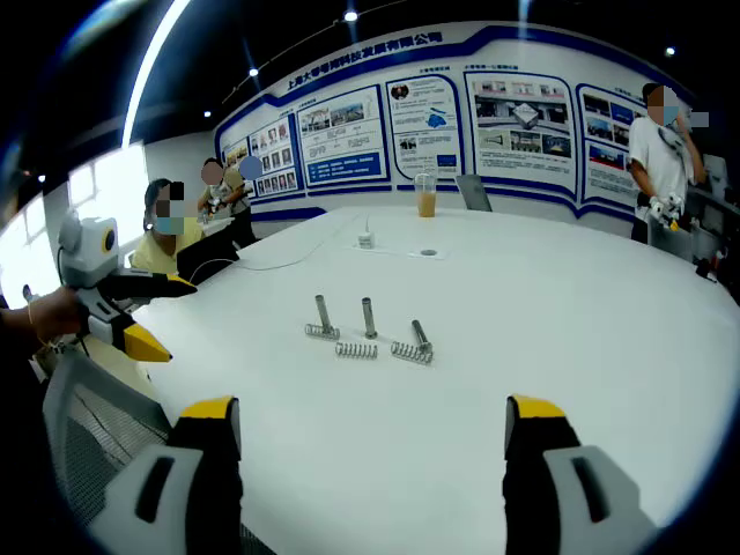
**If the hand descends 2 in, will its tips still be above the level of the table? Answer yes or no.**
yes

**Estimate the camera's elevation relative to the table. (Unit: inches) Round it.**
8

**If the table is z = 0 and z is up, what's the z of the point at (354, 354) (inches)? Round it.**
0

